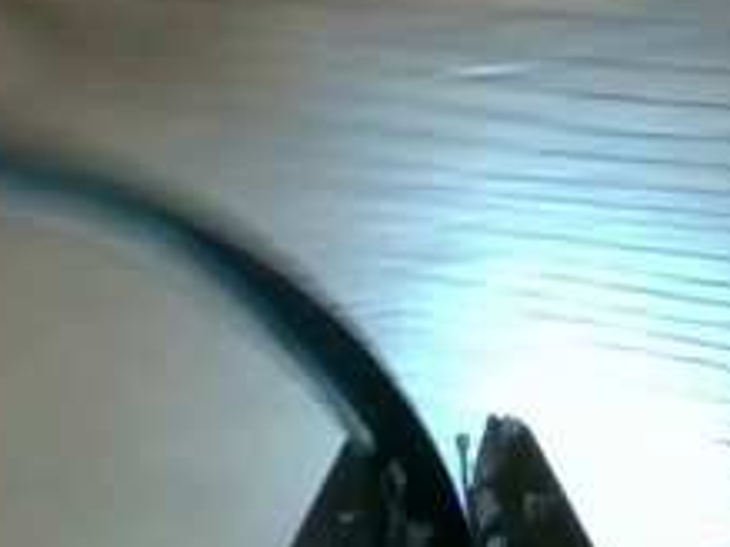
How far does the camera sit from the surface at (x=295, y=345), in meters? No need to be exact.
0.22 meters
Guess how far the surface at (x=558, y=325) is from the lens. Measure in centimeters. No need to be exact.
20 centimeters
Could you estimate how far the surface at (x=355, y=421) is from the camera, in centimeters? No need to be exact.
22 centimeters
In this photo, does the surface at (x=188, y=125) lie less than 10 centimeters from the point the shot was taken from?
nope
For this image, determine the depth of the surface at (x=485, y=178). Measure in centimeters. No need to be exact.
19 centimeters
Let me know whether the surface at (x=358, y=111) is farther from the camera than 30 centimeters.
nope
